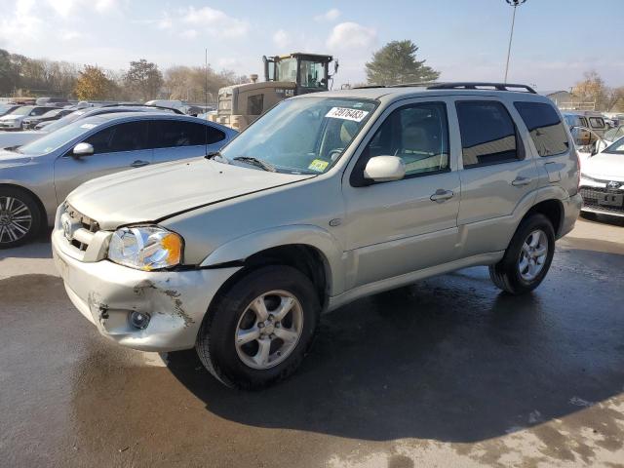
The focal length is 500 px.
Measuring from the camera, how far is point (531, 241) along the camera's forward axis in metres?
4.82

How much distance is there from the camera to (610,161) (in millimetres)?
8281

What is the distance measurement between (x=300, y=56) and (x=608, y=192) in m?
12.3

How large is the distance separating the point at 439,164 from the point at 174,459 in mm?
2698

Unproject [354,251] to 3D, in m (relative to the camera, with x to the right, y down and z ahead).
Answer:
(0.28, 0.11, 3.37)

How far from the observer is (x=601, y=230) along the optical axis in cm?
783

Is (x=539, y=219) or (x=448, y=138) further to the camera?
(x=539, y=219)

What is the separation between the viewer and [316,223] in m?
3.12

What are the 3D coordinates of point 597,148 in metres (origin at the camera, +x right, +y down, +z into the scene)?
(5.50, -1.65, 9.73)

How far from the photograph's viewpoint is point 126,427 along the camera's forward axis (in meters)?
2.77

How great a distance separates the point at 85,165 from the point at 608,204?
7646 millimetres

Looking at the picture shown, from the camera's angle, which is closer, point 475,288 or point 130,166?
point 475,288

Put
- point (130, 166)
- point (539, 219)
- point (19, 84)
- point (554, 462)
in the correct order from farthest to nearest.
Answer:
point (19, 84) → point (130, 166) → point (539, 219) → point (554, 462)

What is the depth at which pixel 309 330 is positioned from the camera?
10.7ft

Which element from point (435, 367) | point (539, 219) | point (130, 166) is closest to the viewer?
point (435, 367)

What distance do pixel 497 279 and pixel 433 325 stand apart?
3.45 feet

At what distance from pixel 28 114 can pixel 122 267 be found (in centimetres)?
2557

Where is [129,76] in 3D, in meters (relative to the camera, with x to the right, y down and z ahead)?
(-24.24, -20.88, 66.88)

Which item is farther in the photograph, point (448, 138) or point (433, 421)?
point (448, 138)

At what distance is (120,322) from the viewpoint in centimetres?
280

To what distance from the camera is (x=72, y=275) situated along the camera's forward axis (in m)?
3.03

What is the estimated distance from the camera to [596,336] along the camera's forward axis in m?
4.08

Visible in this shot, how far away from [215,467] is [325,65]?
17.2 m
